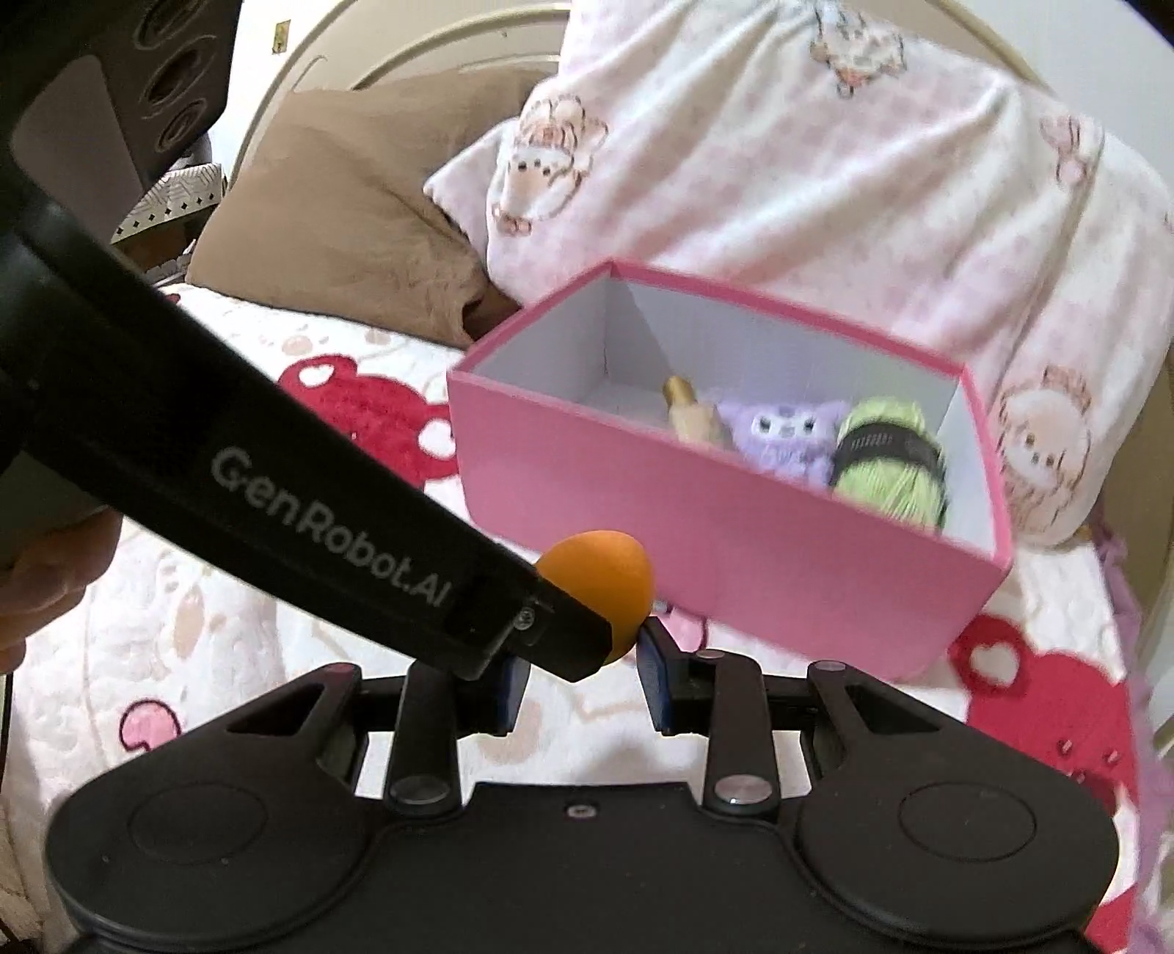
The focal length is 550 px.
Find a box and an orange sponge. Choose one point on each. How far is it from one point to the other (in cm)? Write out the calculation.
Box: at (564, 439), depth ≈ 25.8 cm
Orange sponge: at (605, 568), depth ≈ 13.2 cm
Offset across the image ≈ 4.9 cm
Depth offset = 25.8 − 13.2 = 12.6 cm
Total distance = √(offset across the image² + depth offset²) = √(4.9² + 12.6²) = 13.5 cm
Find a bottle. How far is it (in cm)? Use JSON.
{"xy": [695, 422], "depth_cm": 36.6}
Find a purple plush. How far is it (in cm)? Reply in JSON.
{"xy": [789, 442], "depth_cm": 35.3}
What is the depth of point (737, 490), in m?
0.231
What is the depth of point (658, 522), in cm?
26.5
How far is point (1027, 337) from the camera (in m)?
0.295
